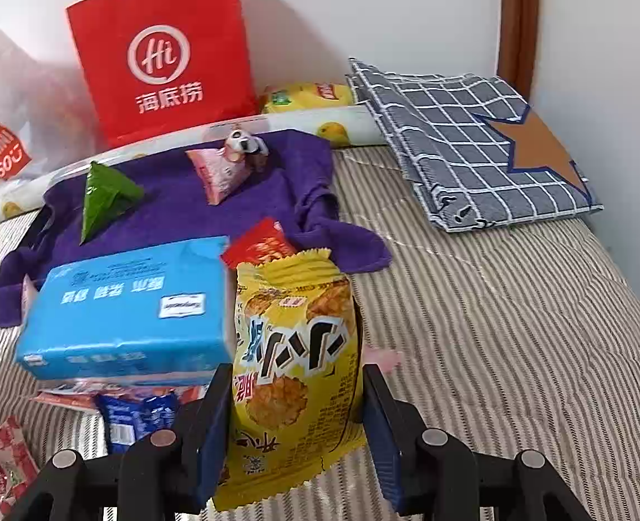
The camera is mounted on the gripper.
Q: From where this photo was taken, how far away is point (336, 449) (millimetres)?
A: Around 100 mm.
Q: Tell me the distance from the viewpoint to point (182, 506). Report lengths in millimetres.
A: I'd say 56 mm.
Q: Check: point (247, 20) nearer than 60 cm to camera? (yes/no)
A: yes
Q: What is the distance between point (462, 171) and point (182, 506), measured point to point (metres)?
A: It's about 0.352 m.
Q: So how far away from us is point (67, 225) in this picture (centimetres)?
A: Maybe 33.6 cm.
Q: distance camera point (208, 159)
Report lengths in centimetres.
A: Close to 33.6 cm.
